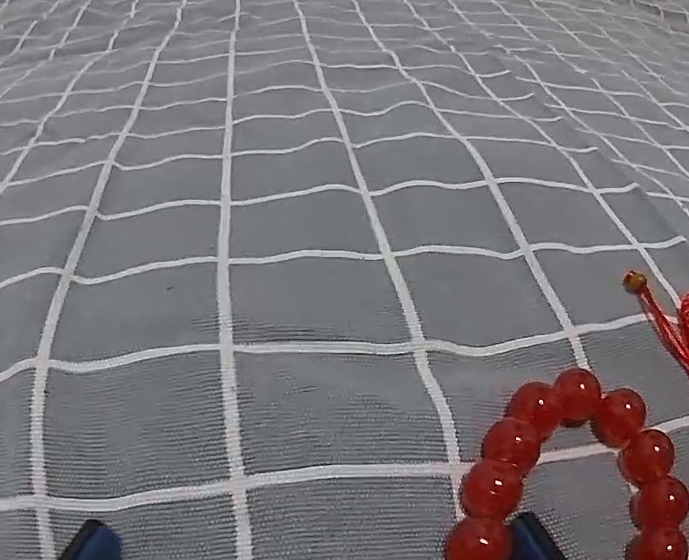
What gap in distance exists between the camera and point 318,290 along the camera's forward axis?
0.499 ft

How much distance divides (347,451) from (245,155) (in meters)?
0.137

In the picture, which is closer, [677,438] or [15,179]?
[677,438]

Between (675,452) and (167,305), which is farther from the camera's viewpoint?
(167,305)

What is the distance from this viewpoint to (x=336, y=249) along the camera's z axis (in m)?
0.167

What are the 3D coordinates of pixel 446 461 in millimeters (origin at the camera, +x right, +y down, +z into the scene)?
(23, 39, 115)

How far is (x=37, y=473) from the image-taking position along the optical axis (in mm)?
104

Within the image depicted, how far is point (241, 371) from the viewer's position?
128mm

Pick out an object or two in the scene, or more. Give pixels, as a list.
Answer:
- red bead bracelet (569,505)

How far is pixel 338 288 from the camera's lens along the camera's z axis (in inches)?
6.04

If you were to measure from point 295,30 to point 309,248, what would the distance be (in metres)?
0.261

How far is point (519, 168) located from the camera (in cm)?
21.6

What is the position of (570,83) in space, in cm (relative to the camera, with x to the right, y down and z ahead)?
(15.1, -13.8, 33.5)

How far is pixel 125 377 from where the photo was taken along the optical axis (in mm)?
125

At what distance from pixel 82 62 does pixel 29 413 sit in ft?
1.006

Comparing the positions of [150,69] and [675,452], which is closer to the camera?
[675,452]

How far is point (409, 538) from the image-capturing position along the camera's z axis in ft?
0.334

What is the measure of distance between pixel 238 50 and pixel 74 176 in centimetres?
17.0
